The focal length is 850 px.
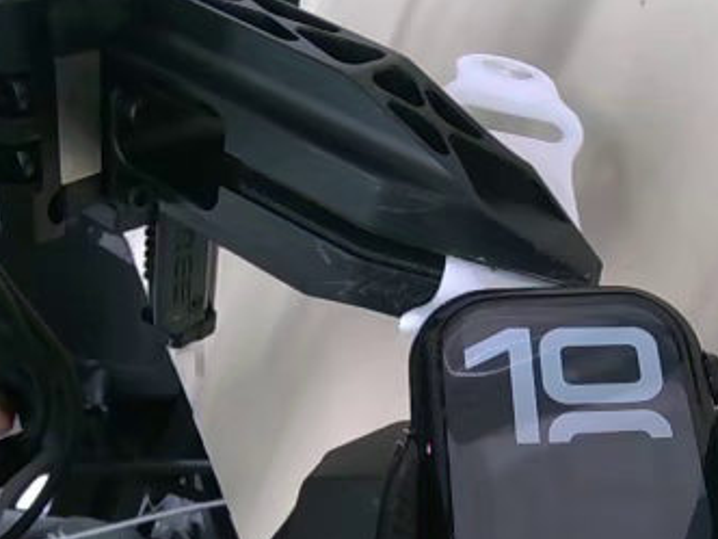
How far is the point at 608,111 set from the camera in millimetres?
182

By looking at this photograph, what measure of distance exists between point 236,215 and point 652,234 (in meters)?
0.08

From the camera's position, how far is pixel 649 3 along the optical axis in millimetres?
181

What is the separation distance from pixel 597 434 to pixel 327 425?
6.71 inches

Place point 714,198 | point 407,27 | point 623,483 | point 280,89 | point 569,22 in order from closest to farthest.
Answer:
1. point 623,483
2. point 280,89
3. point 714,198
4. point 569,22
5. point 407,27

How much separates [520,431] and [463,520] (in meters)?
0.01

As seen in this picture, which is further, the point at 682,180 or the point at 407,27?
the point at 407,27

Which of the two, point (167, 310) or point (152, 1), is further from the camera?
point (167, 310)

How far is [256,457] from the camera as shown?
0.29 metres

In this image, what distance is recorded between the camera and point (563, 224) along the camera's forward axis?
115mm

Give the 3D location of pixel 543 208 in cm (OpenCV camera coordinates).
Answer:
(2.5, -0.8, 11.4)

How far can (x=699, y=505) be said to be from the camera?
86 mm

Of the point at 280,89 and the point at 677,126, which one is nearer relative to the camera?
the point at 280,89

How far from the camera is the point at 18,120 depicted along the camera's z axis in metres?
0.12

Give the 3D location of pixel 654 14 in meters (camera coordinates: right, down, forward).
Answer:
(0.062, -0.054, 0.179)

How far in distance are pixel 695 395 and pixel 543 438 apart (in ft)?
0.06

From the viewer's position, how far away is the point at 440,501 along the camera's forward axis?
8.9 centimetres

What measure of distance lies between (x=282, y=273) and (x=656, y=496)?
0.06 meters

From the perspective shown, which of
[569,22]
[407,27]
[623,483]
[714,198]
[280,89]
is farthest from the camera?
[407,27]

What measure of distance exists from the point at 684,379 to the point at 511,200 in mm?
33

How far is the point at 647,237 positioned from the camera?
0.16 meters

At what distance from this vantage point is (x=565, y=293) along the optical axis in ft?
0.35

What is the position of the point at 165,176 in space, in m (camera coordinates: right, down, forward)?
(-0.027, -0.013, 0.127)
